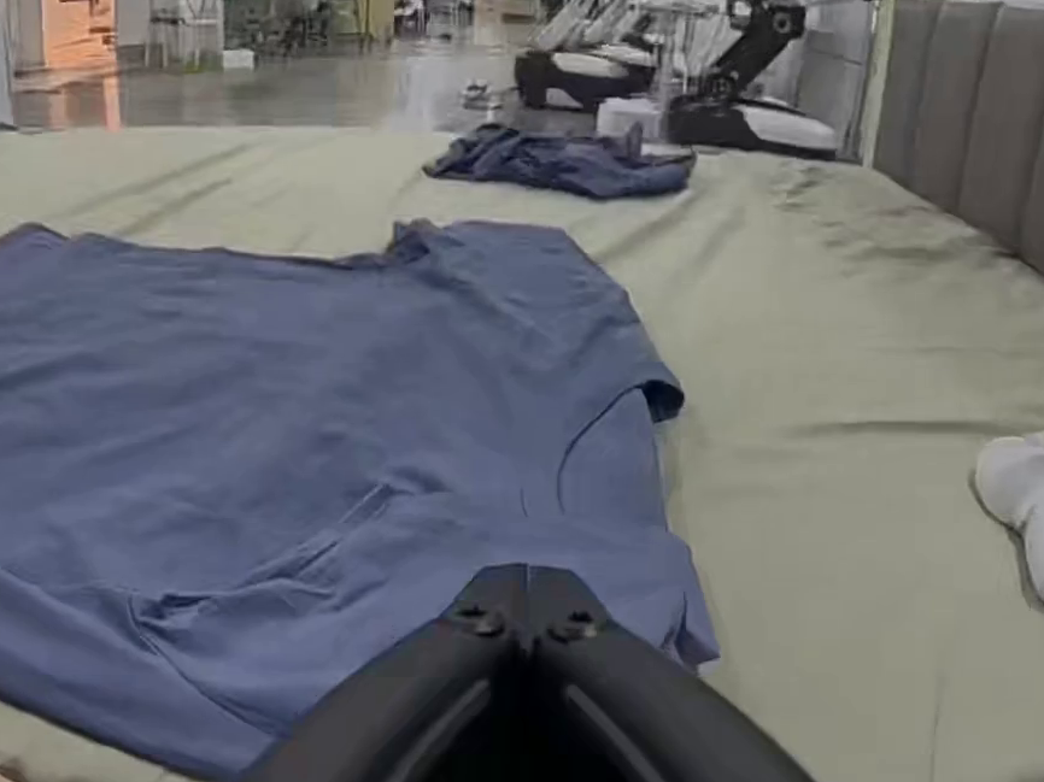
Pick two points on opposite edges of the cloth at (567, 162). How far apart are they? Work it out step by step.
Actual span ≈ 35.0 cm
Edges: (442, 155), (691, 170)
Span in pixels = sqrt((691 - 442)^2 + (170 - 155)^2) = 249 px
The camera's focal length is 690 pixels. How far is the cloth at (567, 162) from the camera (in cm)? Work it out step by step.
Distance = focal length * actual span / span in pixels = 690 * 35.0 / 249 = 97.0 cm
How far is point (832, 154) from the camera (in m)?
2.632
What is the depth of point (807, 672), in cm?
24.8
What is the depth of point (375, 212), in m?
0.760
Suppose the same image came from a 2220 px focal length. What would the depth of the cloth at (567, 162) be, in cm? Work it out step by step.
Distance = focal length * actual span / span in pixels = 2220 * 35.0 / 249 = 312.0 cm
